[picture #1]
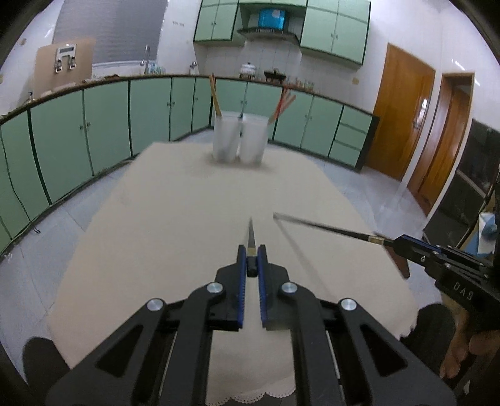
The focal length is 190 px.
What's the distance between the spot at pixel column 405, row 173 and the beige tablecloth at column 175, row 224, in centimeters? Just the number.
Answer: 336.7
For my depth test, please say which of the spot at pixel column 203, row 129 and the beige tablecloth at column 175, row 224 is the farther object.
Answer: spot at pixel column 203, row 129
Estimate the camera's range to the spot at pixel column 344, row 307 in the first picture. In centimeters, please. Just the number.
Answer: 6.6
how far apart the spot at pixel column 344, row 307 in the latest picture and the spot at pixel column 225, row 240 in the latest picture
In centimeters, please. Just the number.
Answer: 24.1
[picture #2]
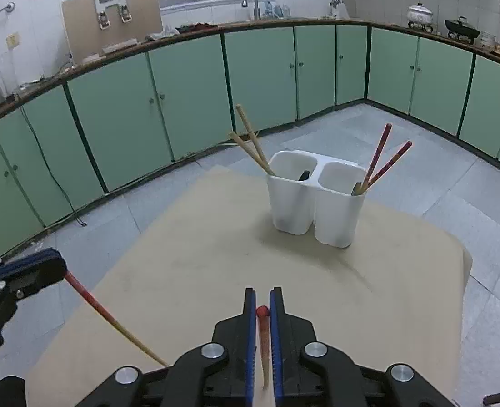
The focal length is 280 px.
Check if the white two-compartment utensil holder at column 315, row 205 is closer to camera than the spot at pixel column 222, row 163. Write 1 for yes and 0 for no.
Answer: 1
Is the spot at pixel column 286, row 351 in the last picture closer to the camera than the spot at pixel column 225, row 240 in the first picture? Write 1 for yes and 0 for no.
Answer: 1
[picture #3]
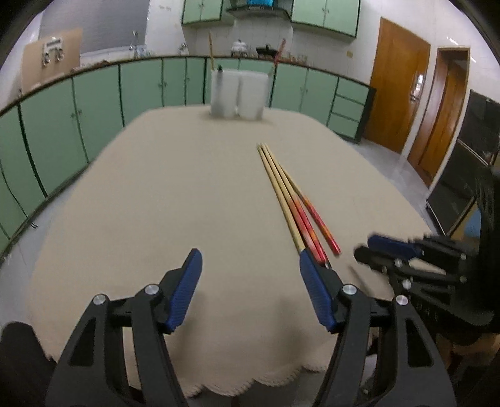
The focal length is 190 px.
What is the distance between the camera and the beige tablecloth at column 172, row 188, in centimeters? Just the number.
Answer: 22.5
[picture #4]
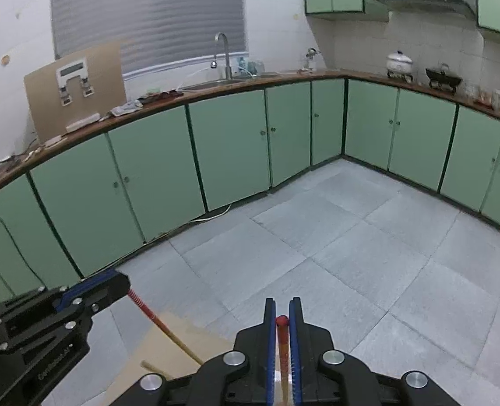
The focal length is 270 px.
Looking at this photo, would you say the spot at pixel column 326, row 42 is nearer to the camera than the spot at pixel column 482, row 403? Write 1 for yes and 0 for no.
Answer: 0
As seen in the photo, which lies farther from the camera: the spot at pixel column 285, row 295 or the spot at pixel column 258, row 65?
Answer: spot at pixel column 258, row 65
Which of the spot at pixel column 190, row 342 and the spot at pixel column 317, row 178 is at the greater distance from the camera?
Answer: spot at pixel column 317, row 178
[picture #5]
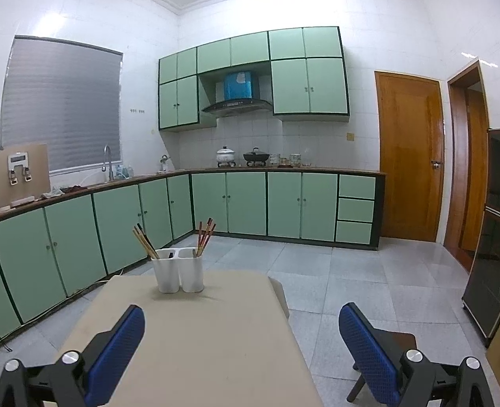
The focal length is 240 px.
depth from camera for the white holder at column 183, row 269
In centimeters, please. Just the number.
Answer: 66.9
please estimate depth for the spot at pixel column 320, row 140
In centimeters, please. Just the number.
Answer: 277.9
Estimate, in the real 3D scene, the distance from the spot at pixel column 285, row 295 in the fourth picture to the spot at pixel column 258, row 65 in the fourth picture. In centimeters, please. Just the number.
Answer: 177.3
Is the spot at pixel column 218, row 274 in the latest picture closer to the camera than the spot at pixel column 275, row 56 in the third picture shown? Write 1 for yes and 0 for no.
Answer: 1
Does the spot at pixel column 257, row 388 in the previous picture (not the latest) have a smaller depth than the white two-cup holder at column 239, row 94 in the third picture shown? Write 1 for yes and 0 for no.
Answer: 1
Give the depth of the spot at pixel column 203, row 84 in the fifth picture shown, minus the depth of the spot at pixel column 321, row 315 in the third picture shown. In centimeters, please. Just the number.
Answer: 275.9
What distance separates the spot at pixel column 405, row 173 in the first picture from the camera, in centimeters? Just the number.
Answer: 233.6
